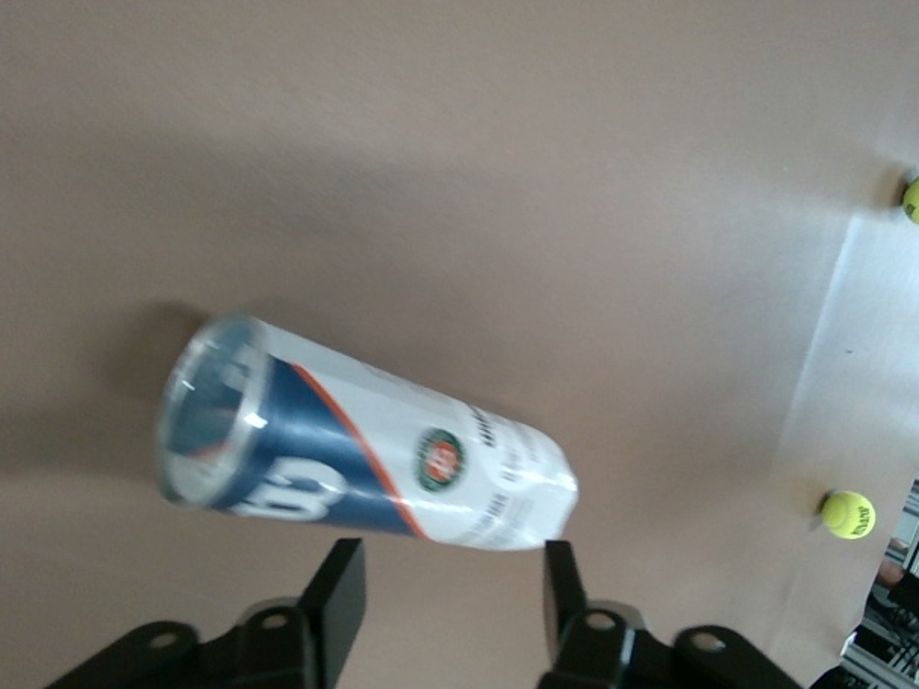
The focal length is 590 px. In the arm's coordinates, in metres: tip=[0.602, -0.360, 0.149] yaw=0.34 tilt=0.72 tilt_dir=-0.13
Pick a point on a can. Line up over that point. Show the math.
Can: pixel (365, 458)
Going straight down, the gripper lands at: (327, 469)
Offset right in the picture ≈ 0.016 m
Offset up in the picture ≈ -0.002 m
Picture right, in the arm's axes = (cos(yaw), sin(yaw)) = (cos(0.34), sin(0.34)) = (0.943, 0.333)
Picture up, in the arm's axes = (-sin(yaw), cos(yaw)) = (-0.333, 0.943)
Move = offset right × picture right + offset up × picture up = 0.016 × (0.943, 0.333) + (-0.002) × (-0.333, 0.943) = (0.016, 0.003) m
Target = tip + move = (0.602, -0.360) + (0.016, 0.003) = (0.618, -0.357) m
Distance to move = √(0.016² + 0.003²) = 0.016 m
Lined up before moving (within 0.02 m)? 0.016 < 0.02, so yes
